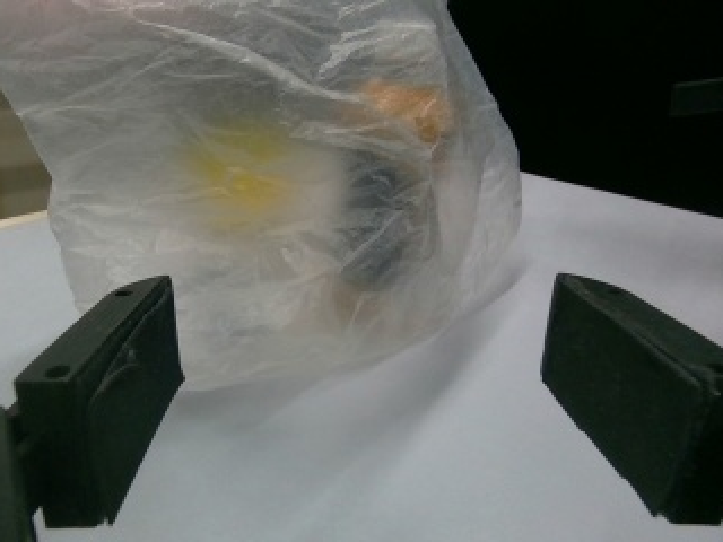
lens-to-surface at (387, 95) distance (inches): 8.7
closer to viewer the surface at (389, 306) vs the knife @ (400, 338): not in view
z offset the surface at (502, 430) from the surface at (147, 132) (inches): 2.0
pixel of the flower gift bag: not visible
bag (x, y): (265, 170)
